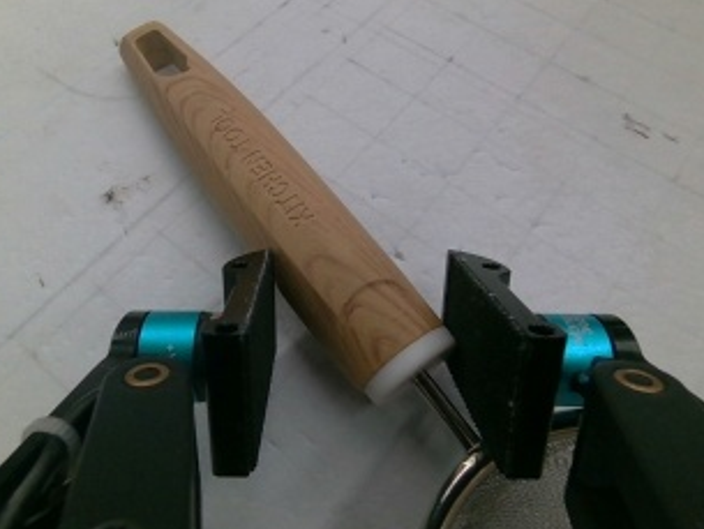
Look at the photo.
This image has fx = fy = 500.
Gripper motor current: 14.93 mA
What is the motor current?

14.93 mA

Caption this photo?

Gripper poised over a kitchen strainer

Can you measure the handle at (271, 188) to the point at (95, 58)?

0.092 meters

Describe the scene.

A strainer with a wood-look handle lies on a scuffed white surface marked with faint lines. Two black gripper jaws with teal joints are open on either side of the handle's lower end. Part of the metal mesh shows at the bottom right.

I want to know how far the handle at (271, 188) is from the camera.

0.096 meters

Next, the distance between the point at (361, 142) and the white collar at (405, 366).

0.071 meters

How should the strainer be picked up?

Close the jaws firmly around the handle and avoid pressing on the fine mesh.

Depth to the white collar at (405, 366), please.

0.092 meters

